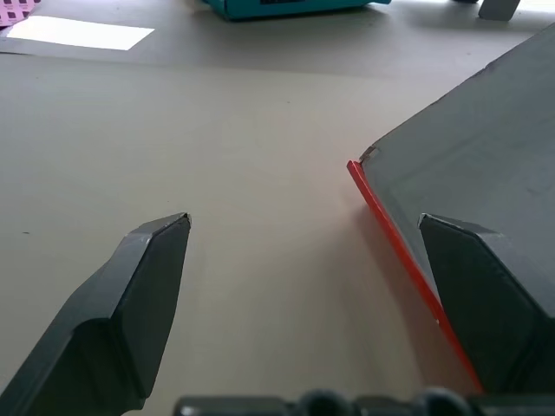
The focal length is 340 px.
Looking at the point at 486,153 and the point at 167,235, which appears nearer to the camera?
the point at 167,235

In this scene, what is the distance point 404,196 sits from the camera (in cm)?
13.5

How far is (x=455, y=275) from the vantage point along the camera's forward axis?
83 mm

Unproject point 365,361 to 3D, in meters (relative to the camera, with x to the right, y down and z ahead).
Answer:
(0.028, 0.049, 0.111)

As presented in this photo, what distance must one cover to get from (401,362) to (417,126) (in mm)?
95

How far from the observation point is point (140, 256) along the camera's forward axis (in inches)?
2.77

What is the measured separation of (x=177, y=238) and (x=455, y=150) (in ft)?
0.35

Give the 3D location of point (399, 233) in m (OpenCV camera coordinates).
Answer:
(0.046, 0.009, 0.130)

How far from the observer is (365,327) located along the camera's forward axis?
0.395 ft

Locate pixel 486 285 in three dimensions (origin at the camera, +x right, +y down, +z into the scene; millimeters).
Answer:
(43, 15, 71)

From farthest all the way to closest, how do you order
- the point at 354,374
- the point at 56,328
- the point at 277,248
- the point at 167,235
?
the point at 277,248 → the point at 354,374 → the point at 167,235 → the point at 56,328

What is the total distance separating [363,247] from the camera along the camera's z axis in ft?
0.49

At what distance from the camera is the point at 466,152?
127 millimetres

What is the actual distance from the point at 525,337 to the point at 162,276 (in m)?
0.07

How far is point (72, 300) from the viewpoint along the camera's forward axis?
0.06 meters

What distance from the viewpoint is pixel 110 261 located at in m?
0.07

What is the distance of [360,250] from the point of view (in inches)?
5.86

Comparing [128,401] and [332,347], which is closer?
[128,401]

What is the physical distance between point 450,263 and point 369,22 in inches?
16.50

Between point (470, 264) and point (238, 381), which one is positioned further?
point (238, 381)

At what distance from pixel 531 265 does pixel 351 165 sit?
0.10m

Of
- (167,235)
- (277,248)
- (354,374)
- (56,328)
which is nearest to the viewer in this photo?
(56,328)
